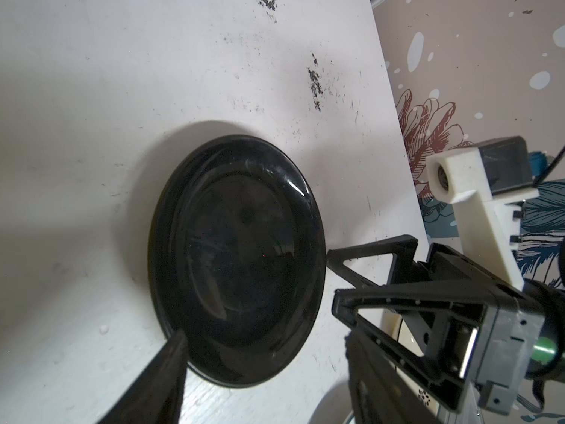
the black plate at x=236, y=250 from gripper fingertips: 80 mm
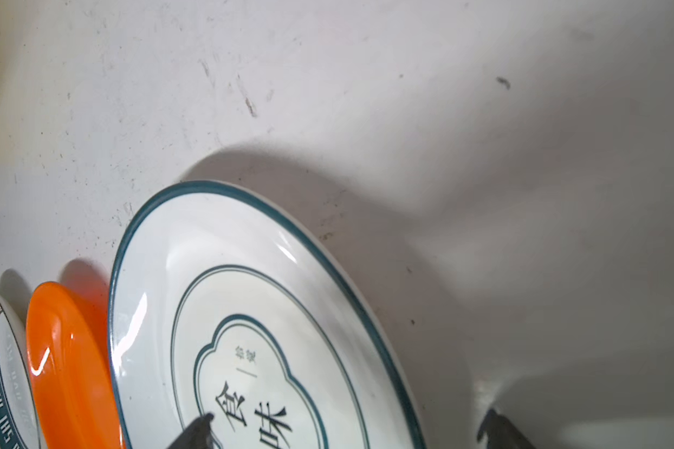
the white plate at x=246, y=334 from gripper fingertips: 67 mm
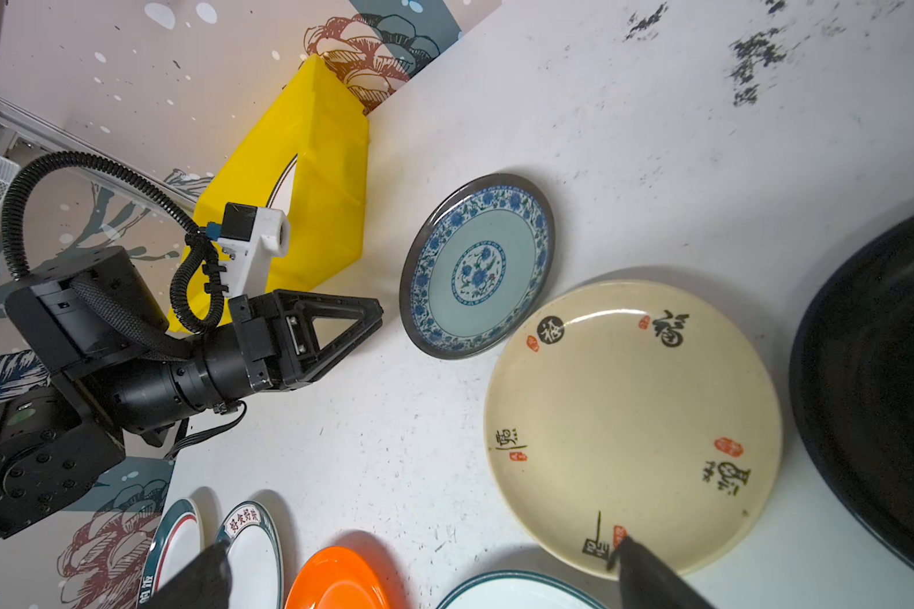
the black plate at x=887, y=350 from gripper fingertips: 202 mm
